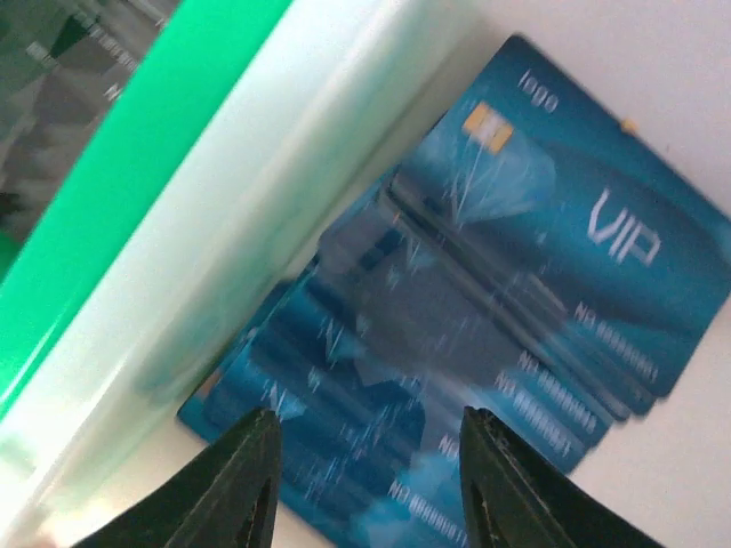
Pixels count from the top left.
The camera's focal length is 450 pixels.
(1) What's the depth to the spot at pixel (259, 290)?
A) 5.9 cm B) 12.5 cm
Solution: B) 12.5 cm
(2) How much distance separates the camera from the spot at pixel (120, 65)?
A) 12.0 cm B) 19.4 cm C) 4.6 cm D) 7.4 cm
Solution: A) 12.0 cm
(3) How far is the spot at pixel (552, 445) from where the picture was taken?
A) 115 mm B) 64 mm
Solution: A) 115 mm
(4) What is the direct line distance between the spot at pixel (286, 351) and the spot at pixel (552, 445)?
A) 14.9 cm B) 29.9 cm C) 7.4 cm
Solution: C) 7.4 cm
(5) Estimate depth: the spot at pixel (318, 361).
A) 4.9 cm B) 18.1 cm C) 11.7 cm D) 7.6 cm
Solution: C) 11.7 cm
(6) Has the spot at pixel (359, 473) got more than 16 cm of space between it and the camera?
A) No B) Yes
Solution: A) No
